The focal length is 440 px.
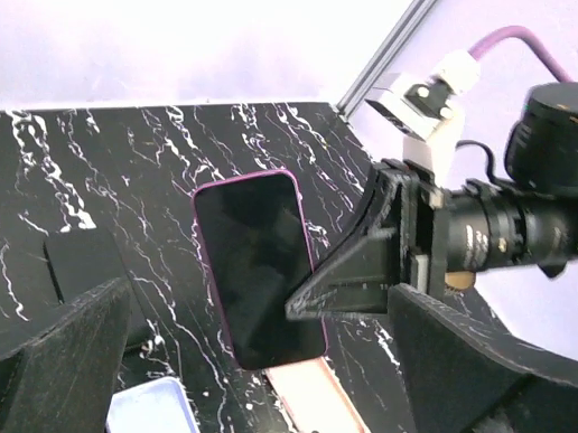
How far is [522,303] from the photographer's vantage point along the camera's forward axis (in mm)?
797

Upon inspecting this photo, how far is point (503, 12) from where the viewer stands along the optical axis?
2.437 ft

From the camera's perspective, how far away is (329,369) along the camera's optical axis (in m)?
0.517

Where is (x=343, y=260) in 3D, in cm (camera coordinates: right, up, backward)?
(3.5, -2.9, -28.9)

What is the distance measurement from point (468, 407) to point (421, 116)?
20.3 cm

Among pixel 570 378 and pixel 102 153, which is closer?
pixel 570 378

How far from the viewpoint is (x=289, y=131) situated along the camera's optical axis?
79.9 centimetres

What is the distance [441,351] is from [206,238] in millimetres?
204

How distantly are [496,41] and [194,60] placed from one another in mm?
481

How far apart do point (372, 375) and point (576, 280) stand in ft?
1.385

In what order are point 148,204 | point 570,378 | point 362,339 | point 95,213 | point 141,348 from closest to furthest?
point 570,378 → point 141,348 → point 95,213 → point 148,204 → point 362,339

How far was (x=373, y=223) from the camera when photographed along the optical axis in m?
0.283

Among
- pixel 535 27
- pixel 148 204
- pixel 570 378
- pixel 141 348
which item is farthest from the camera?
pixel 535 27

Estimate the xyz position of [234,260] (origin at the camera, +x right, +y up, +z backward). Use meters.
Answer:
(-0.037, -0.029, -0.291)

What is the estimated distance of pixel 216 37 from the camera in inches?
25.04

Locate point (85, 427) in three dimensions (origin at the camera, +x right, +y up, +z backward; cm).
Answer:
(-5.2, -5.4, -10.5)

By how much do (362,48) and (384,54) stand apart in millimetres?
53

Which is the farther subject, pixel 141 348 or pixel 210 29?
pixel 210 29

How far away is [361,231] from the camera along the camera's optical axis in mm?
293

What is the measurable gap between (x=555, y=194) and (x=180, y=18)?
1.623 feet

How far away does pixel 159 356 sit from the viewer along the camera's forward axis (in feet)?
1.414

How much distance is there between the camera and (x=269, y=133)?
2.501 feet

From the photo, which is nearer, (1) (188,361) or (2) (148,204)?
(1) (188,361)
